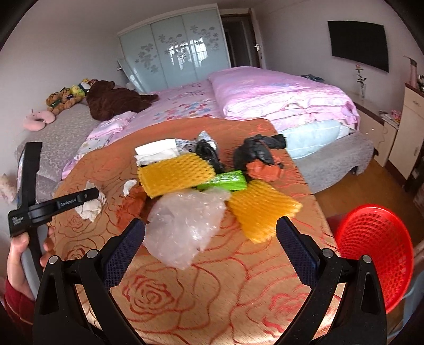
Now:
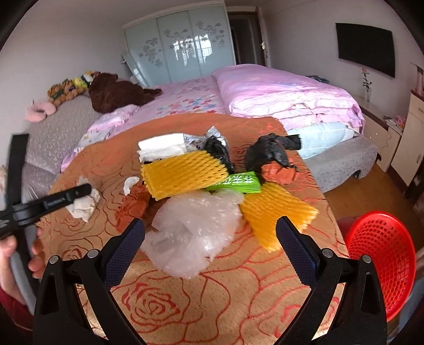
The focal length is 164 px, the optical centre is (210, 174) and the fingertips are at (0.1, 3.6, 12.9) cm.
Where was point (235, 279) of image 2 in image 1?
[224, 269]
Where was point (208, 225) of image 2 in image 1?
[198, 221]
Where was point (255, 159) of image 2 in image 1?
[242, 159]
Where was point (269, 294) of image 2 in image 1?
[257, 283]
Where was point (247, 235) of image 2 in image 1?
[235, 229]
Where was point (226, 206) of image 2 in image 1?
[214, 202]
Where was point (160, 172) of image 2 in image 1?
[154, 173]
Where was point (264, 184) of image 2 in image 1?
[250, 181]
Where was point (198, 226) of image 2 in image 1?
[188, 221]
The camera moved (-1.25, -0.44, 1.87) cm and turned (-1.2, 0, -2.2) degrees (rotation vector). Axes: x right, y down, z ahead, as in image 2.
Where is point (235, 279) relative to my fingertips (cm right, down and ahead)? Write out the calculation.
Same point in image 1: (224, 269)
Lens distortion: too large to triangulate
Depth ~ 13.0 cm
Right of the camera ~ 2.3 cm
Down from the camera ~ 9.9 cm
Offset = (right, down, depth) - fingertips = (2.3, 9.9, 13.0) - (0.1, 3.6, 12.9) = (2.2, 6.3, 0.1) cm
Would the fingertips close on that exact spot? no
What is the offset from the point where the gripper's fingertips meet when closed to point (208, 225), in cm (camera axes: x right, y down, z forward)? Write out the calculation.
Same point in image 1: (198, 221)
Lens distortion: too large to triangulate
Depth ~ 11.4 cm
Right of the camera ~ -0.1 cm
Down from the camera ~ 3.7 cm
Offset = (right, down, depth) - fingertips = (-0.1, 3.7, 11.4) - (0.1, 3.6, 12.9) = (-0.2, 0.1, -1.5) cm
Would the fingertips close on that exact spot? yes
